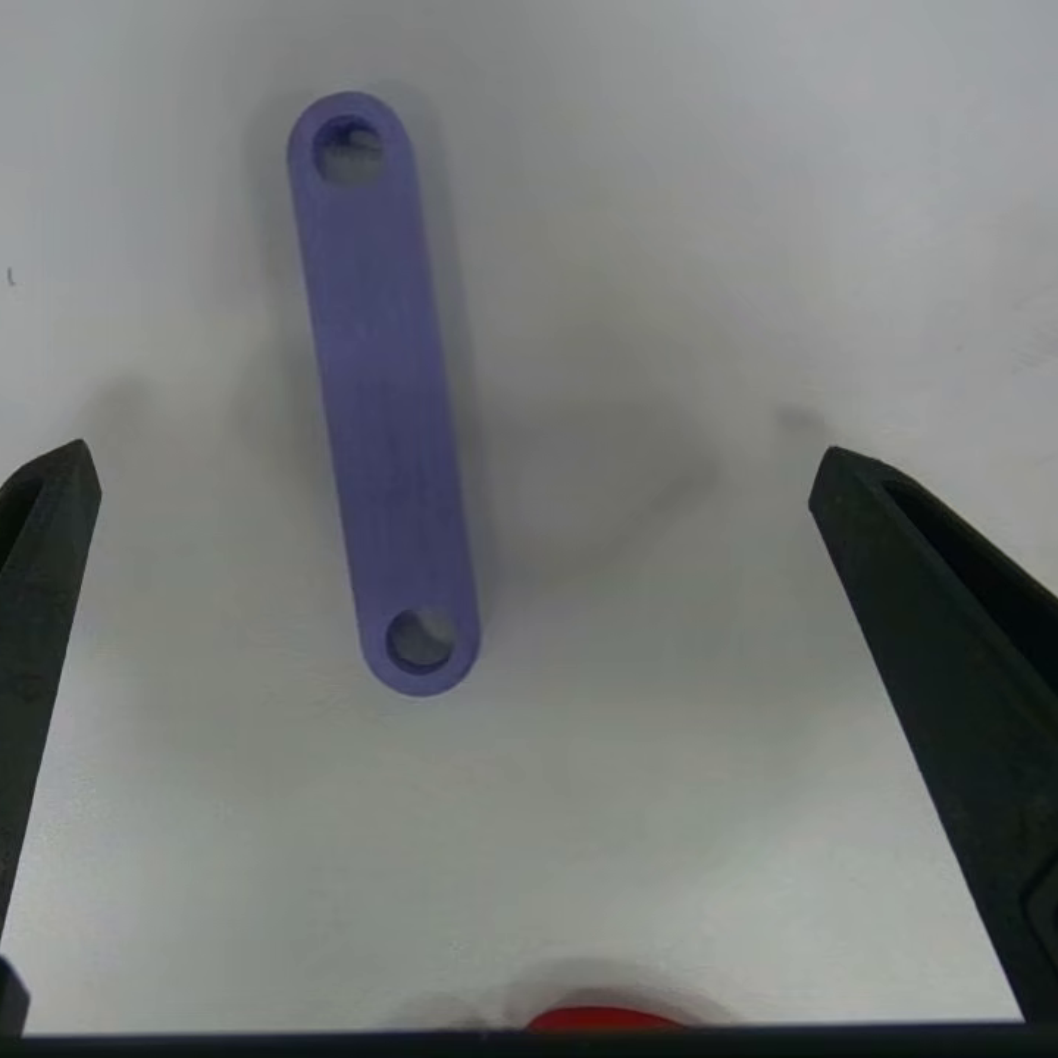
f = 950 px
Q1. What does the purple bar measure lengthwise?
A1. 8.8 cm

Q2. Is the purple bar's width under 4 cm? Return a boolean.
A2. true

